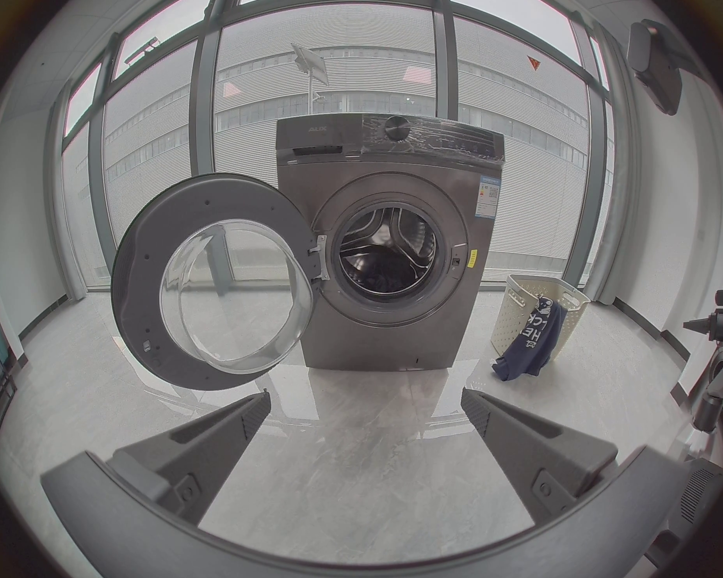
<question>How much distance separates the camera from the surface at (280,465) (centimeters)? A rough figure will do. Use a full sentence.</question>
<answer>The surface at (280,465) appears at a camera distance of 44 cm.</answer>
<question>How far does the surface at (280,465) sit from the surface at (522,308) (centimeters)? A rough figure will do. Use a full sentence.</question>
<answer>The distance of the surface at (522,308) from the surface at (280,465) is about 100 cm.</answer>
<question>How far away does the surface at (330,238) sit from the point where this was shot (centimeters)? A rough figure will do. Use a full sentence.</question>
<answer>Relative to the camera, the surface at (330,238) sits at a depth of 53 cm.</answer>
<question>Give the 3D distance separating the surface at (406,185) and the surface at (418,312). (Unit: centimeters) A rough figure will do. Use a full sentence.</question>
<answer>From the surface at (406,185) to the surface at (418,312) it is 38 cm.</answer>
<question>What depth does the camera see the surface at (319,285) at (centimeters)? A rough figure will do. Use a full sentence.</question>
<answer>The distance between the lens and the surface at (319,285) is 54 cm.</answer>
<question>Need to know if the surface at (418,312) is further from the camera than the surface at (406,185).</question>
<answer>yep</answer>
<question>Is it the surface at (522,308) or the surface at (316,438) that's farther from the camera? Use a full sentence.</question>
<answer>Looking at the surface at (522,308) and the surface at (316,438), the one further back is the surface at (522,308).</answer>
